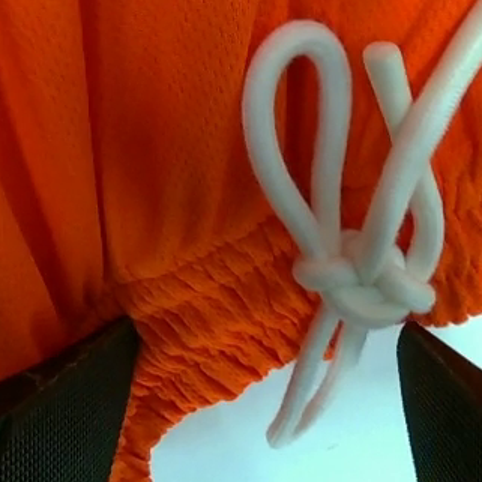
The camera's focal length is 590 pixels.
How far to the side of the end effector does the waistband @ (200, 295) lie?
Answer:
Left 1.4 centimeters
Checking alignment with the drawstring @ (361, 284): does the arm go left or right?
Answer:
Right
